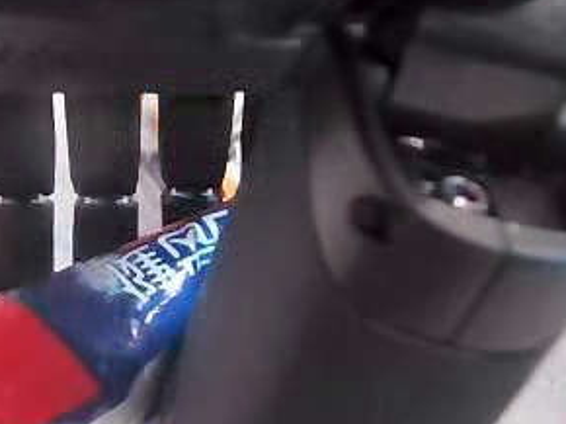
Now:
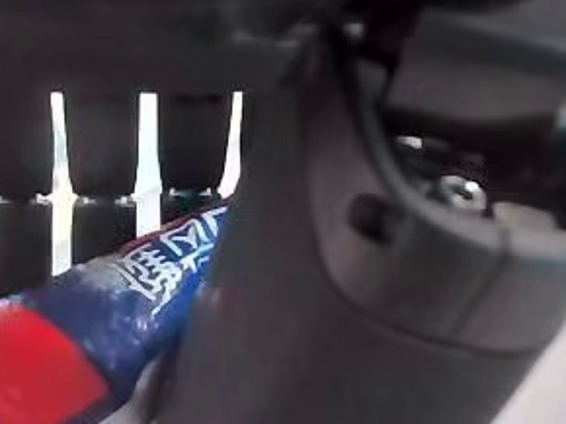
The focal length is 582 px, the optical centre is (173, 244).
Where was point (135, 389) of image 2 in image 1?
on the gripper
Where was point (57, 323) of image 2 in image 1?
on the gripper
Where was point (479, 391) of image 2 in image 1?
on the gripper
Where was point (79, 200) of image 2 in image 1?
on the gripper
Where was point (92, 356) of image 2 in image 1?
on the gripper
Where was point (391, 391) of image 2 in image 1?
on the gripper
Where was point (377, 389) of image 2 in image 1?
on the gripper
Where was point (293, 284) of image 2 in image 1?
on the gripper
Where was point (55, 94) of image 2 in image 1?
on the gripper
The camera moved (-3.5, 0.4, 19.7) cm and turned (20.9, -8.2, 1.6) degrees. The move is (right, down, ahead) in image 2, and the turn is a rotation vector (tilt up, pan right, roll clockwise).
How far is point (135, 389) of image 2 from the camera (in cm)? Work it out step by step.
In image 1: it moves with the camera, so can't triangulate
Estimated depth ≈ 7.7 cm
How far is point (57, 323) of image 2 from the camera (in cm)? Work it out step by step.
In image 1: it moves with the camera, so can't triangulate
Estimated depth ≈ 6.3 cm
